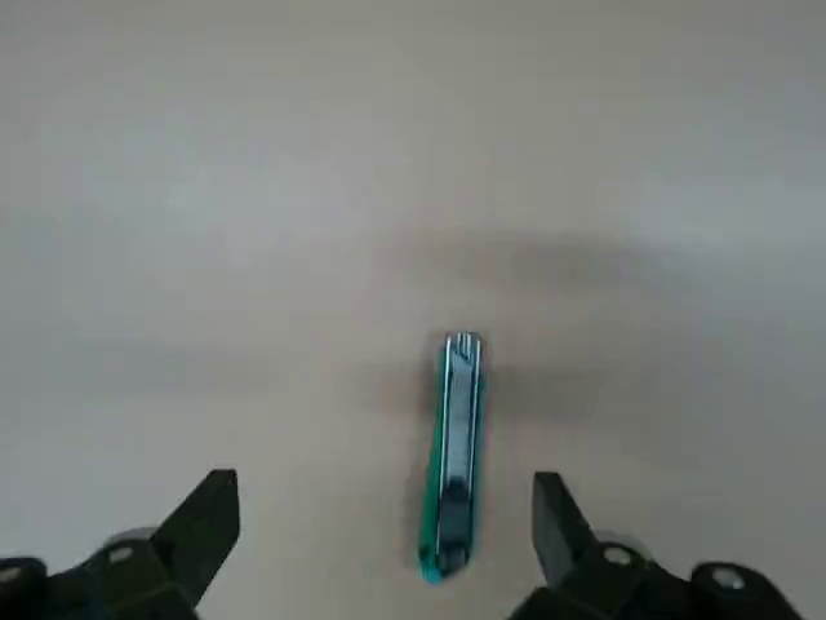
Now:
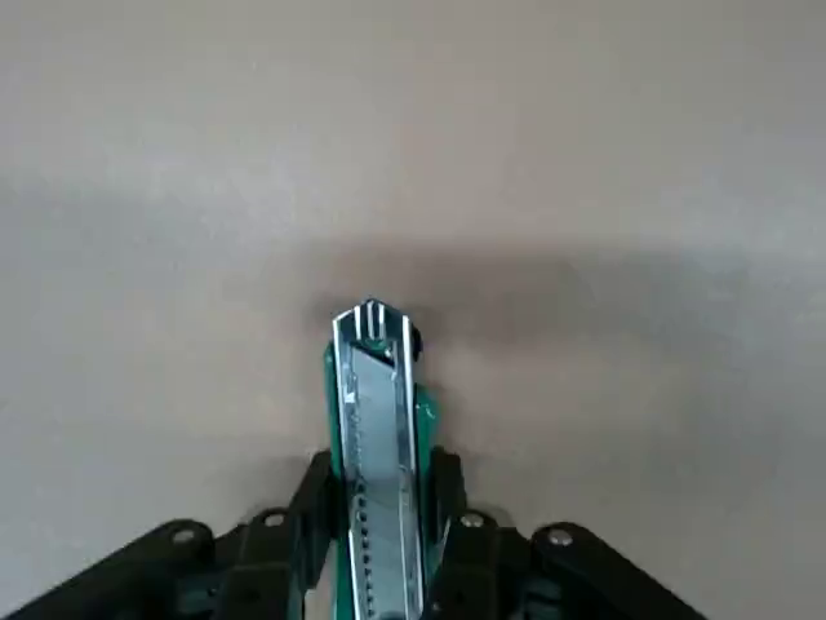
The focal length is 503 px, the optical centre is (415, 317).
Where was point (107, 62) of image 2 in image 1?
[284, 221]
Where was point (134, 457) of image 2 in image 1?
[301, 406]
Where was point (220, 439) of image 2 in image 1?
[342, 394]
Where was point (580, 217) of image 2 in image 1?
[507, 278]
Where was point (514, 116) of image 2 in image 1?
[474, 235]
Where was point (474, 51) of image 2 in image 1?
[453, 206]
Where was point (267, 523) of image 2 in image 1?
on the gripper
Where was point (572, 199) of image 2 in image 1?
[503, 270]
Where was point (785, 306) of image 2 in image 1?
[608, 314]
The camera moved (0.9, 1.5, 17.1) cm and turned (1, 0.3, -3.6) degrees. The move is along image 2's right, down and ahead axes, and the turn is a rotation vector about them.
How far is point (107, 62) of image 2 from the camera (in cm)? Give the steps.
Same point in image 1: (284, 221)
Lens distortion: small
Without the rotation = (284, 221) rotated by (-1, -0.3, 3.6) degrees = (288, 222)
Shift in x = 288 - 107 = 181 px
Pixels from centre = 288 - 415 = -127 px
Depth = (focal length * move right - pixels from centre * move ahead) / shift = (503 * 0.9 - (-127) * 17.1) / 181 = (452.7 - (-2171.7)) / 181 = 2624.4 / 181 = 14.5 cm
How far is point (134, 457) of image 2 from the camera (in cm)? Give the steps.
Same point in image 1: (301, 406)
Lens distortion: small
Without the rotation = (301, 406) rotated by (-1, -0.3, 3.6) degrees = (292, 408)
Shift in x = 292 - 134 = 158 px
Pixels from centre = 292 - 415 = -123 px
Depth = (focal length * move right - pixels from centre * move ahead) / shift = (503 * 0.9 - (-123) * 17.1) / 158 = (452.7 - (-2103.3)) / 158 = 2556 / 158 = 16.2 cm
